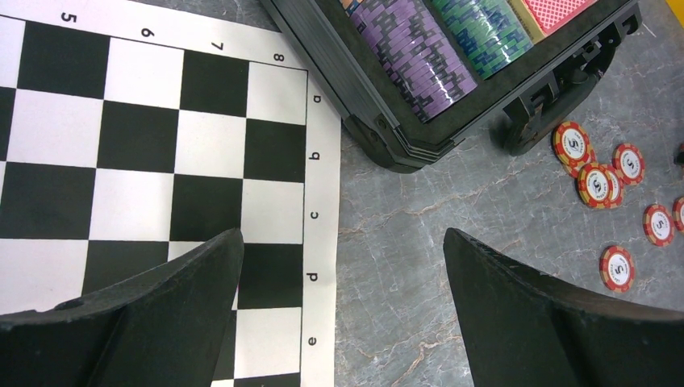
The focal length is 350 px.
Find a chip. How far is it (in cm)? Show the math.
Pixel: (659, 229)
Opposite edges: (658, 205), (658, 246)
Size in pixels = 246 − 205 = 41 px
Physical size ≈ 3.9 cm
Depth = focal length × physical size ÷ size in pixels = 350 × 3.9 ÷ 41 = 33.3 cm
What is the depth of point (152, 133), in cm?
19.0
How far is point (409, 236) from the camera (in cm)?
23.7
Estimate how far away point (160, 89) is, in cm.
19.4
